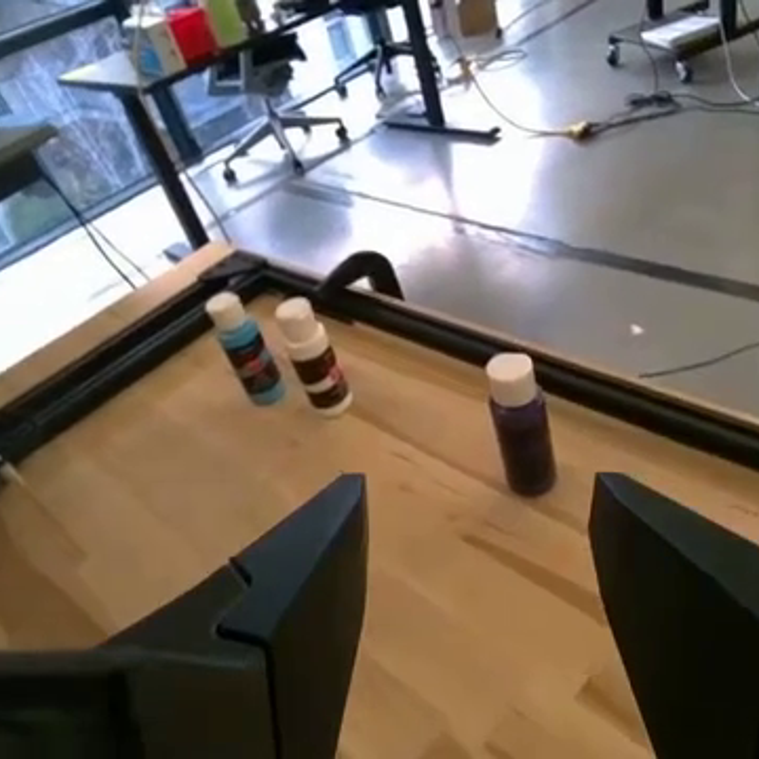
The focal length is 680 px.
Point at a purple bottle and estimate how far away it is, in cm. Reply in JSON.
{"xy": [517, 399], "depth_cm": 39.9}
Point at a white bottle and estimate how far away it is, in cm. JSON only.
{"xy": [310, 351], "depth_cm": 52.1}
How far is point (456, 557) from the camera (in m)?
0.427
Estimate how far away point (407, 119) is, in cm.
351.9
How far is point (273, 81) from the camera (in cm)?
333.0
